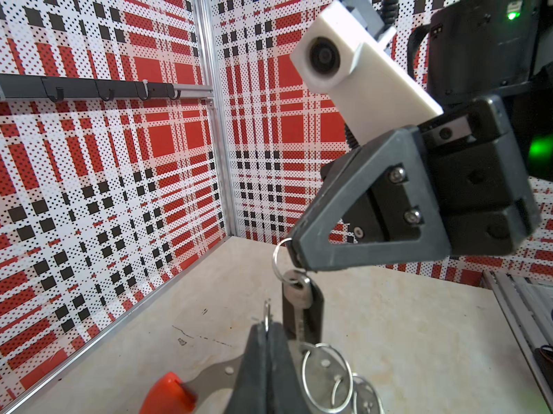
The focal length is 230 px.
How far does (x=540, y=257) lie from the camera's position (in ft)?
1.75

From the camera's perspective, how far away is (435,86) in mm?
179

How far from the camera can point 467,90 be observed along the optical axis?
16.4 cm

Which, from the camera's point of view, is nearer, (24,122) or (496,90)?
(496,90)

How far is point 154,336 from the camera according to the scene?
46.8 cm

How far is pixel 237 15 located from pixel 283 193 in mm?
479

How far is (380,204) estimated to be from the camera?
0.13m

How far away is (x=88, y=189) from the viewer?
0.46 metres

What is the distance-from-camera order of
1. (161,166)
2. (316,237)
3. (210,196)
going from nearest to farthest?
(316,237) < (161,166) < (210,196)

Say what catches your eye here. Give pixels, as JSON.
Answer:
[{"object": "black tag", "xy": [315, 312]}, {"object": "silver key", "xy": [297, 291]}]

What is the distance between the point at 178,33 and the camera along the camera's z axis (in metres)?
0.60

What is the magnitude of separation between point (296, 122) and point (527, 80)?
54.0 cm

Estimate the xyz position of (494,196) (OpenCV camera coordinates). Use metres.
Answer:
(0.099, -0.004, 0.110)

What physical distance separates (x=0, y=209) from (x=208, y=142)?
492 millimetres

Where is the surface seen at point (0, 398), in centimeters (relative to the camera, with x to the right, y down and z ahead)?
(-47.3, 30.8, 38.2)

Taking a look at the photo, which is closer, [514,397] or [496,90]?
[496,90]

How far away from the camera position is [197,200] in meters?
0.74

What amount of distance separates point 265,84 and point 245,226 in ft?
1.49
